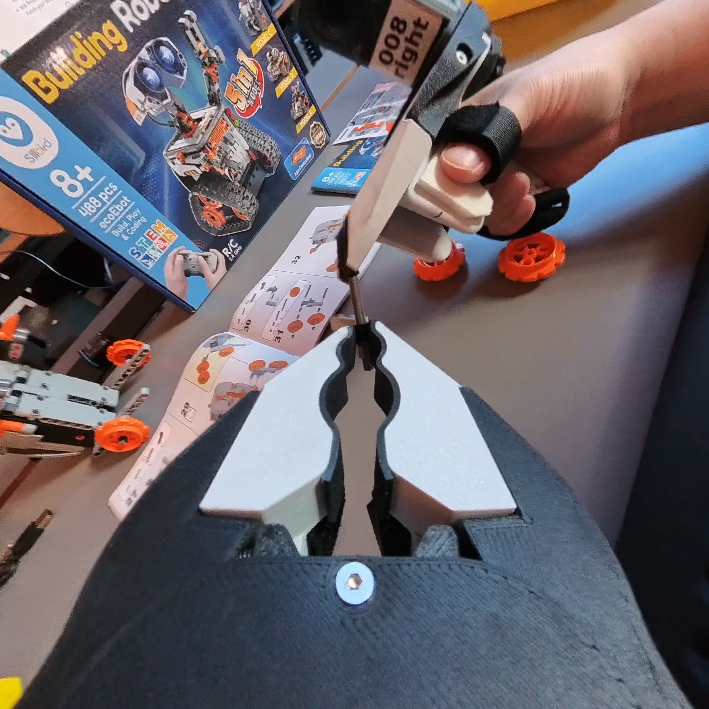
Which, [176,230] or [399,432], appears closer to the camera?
[399,432]

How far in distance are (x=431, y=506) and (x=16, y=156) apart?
39.0 centimetres

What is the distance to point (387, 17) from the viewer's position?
0.597 feet

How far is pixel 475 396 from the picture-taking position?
92 mm

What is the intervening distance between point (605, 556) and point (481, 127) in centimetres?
15.8

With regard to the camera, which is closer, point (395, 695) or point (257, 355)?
point (395, 695)

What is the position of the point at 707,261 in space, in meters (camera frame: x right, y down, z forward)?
(0.179, -0.047, 0.159)

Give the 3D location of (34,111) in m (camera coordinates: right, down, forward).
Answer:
(-0.249, -0.190, 0.264)

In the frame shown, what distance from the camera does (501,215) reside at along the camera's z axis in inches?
7.40

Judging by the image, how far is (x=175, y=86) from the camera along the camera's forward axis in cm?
32.3

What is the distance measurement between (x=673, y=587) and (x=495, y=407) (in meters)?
0.097

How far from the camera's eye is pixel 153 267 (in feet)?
1.158

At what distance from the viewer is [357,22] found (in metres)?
0.186

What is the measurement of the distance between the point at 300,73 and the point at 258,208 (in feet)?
0.574

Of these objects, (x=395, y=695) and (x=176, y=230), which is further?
(x=176, y=230)

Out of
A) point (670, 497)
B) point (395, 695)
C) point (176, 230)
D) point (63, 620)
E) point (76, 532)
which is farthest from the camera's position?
point (176, 230)

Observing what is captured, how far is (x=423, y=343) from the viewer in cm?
23.0

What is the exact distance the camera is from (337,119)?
1.639 ft

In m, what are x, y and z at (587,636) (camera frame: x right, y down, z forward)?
(0.032, 0.039, 0.043)

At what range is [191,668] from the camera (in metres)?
0.043

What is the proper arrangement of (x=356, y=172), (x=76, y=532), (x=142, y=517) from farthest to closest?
(x=356, y=172) > (x=76, y=532) > (x=142, y=517)

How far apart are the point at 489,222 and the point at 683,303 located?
0.111m

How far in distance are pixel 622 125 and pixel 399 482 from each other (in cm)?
23.5
